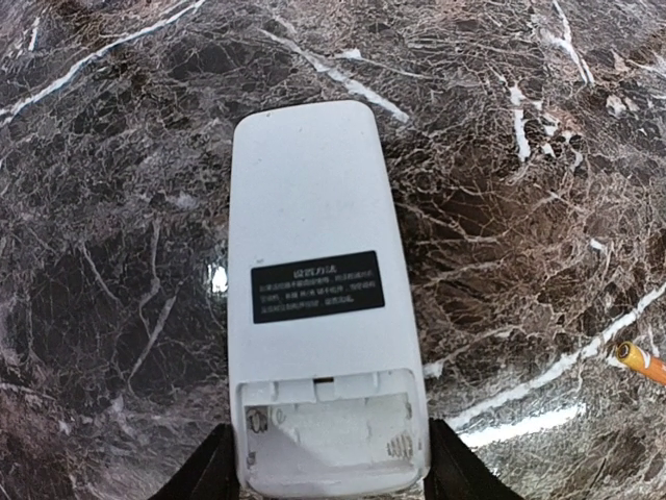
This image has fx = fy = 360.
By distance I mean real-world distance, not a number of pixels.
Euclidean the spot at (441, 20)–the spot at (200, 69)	121 mm
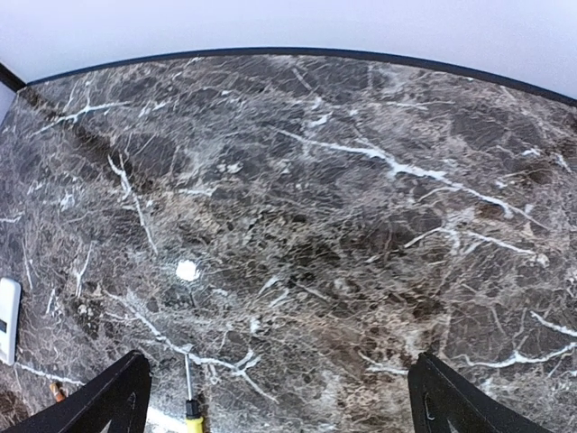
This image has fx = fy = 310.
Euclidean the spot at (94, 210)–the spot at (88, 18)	313 mm
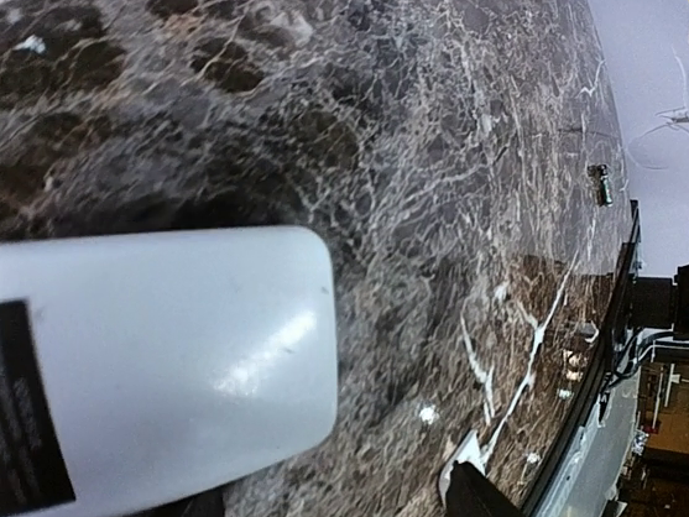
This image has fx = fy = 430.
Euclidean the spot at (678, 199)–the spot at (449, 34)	589 mm
